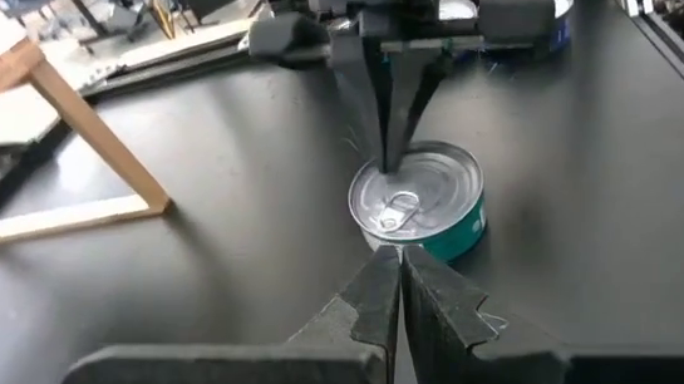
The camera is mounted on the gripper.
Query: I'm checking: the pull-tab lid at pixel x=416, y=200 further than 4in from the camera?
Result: yes
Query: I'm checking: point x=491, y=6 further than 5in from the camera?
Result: yes
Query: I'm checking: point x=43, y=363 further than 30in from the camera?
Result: no
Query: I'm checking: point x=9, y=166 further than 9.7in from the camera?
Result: yes
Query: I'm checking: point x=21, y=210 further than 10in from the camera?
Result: yes
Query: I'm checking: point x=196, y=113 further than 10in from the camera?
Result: yes
